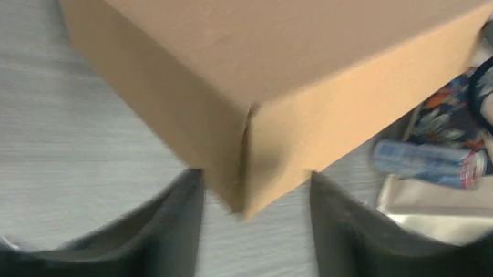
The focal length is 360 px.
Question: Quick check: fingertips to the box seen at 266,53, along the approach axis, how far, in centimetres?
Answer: Looks like 4.5 centimetres.

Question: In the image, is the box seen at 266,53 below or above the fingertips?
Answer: In the image, the box seen at 266,53 is above the fingertips.

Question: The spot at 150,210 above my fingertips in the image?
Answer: No.

